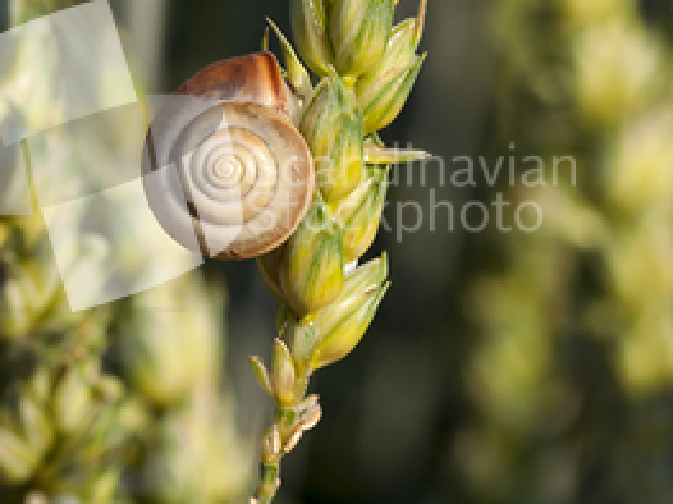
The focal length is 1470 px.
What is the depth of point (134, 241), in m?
0.183
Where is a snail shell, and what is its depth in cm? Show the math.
Location: (229, 159)
Edge pixels: (221, 257), (236, 60)
Apparent span = sqrt((236 - 221)^2 + (257 - 60)^2) = 198 px
Actual span: about 1.8 cm
Depth = focal length * actual span / apparent span = 1470 * 1.8 / 198 = 13.4 cm
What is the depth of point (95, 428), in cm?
16.9
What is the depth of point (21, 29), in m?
0.165
